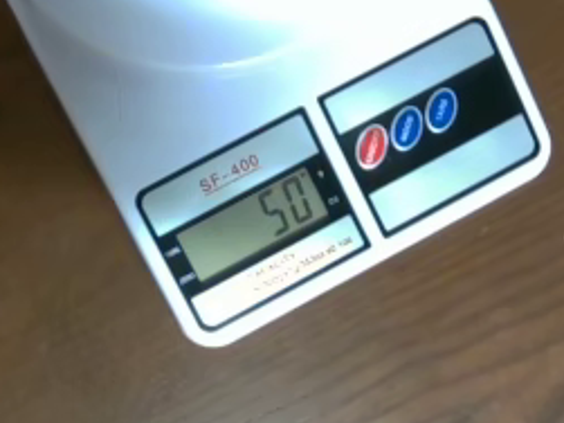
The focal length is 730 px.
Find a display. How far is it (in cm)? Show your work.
Location: (284, 205)
Endpoints: (186, 258), (317, 192)
Apparent span = sqrt((317 - 186)^2 + (258 - 192)^2) = 147 px
True span ≈ 5.2 cm
Depth = focal length * true span / apparent span = 730 * 5.2 / 147 = 25.8 cm
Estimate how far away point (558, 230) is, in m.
0.280
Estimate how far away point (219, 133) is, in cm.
25.3
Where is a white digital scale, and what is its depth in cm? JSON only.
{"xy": [288, 79], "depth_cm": 25.4}
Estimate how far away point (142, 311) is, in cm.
27.2
